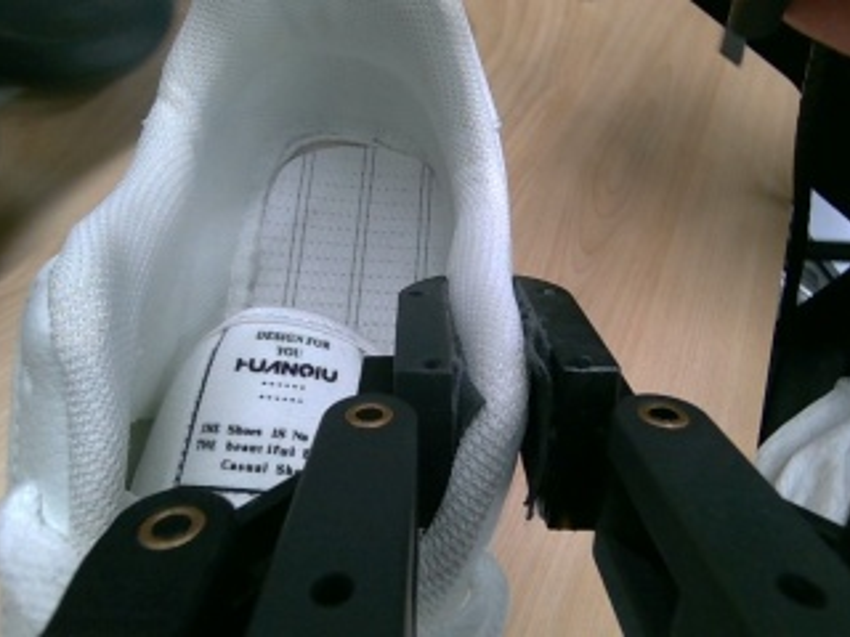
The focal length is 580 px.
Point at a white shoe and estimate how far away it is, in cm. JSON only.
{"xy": [306, 195], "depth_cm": 17.8}
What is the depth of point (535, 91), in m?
0.340
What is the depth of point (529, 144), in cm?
32.0
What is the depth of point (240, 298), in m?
0.168
